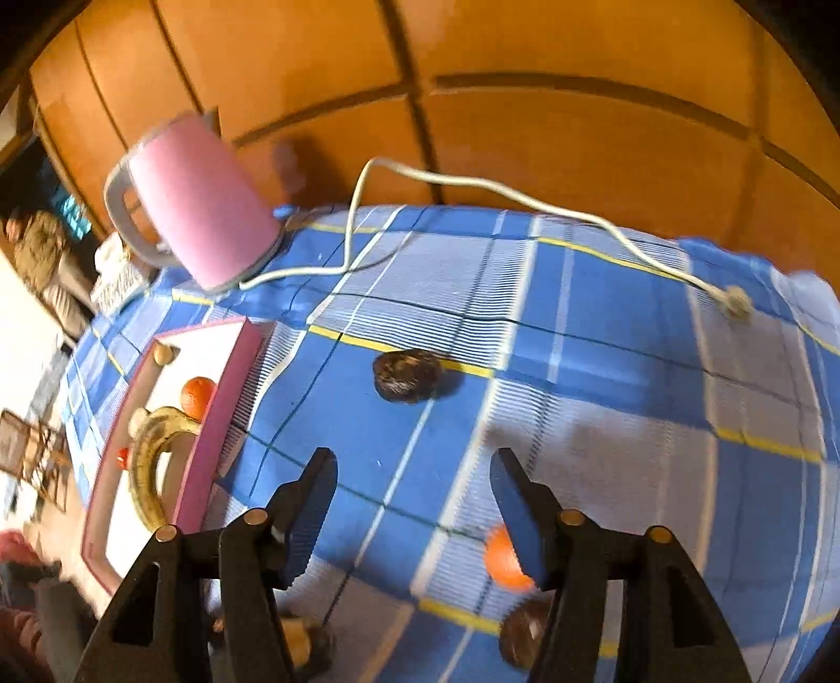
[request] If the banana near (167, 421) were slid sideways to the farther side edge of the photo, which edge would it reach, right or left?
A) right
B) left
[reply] A
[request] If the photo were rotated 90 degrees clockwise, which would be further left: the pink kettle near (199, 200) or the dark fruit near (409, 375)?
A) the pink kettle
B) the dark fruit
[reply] B
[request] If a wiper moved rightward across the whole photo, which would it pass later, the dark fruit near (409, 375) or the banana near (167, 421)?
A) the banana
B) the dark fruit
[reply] B
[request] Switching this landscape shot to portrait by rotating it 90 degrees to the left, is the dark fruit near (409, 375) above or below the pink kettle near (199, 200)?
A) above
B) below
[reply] A
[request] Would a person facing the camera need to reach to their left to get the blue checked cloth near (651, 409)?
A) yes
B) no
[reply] A
